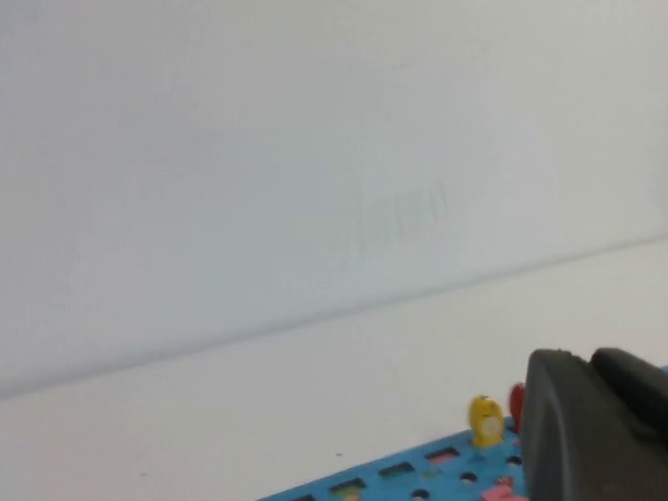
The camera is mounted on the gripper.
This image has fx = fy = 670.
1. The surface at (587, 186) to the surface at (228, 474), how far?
Around 652 mm, point to point.
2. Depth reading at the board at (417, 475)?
It's roughly 485 mm from the lens.
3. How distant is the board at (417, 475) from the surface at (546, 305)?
approx 379 mm
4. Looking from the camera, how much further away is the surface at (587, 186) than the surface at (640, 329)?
241 mm behind.
